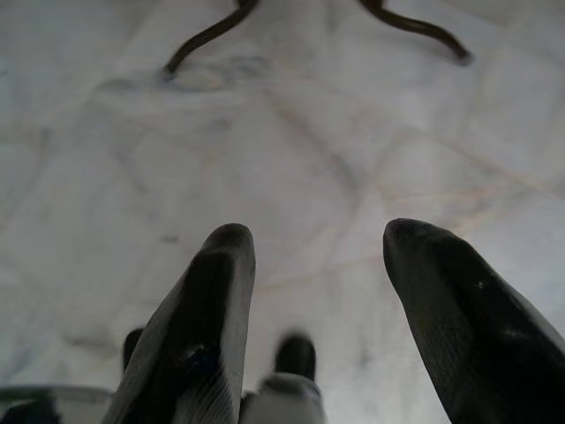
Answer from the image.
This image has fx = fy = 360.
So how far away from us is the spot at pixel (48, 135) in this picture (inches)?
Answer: 32.0 in
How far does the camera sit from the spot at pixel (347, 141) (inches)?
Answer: 29.4 in
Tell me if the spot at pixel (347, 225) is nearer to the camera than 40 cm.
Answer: nope
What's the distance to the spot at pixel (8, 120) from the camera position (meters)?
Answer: 0.823 m
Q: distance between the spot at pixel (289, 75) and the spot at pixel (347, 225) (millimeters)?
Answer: 379 mm
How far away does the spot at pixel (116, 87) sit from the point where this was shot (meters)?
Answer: 0.818 m
